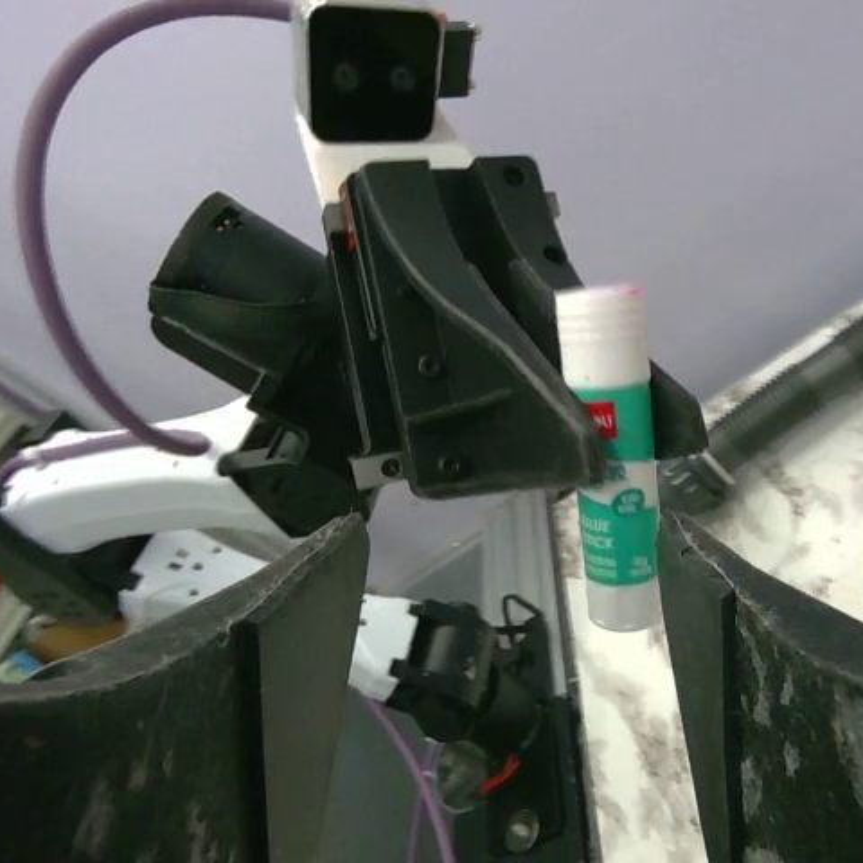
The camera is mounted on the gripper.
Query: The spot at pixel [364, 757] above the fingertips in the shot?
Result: No
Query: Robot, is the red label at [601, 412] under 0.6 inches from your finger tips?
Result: No
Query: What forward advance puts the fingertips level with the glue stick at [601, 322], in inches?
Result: ~1.3 inches
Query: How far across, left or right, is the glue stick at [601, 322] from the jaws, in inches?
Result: Right by 0.8 inches
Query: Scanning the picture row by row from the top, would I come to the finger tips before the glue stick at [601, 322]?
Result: No
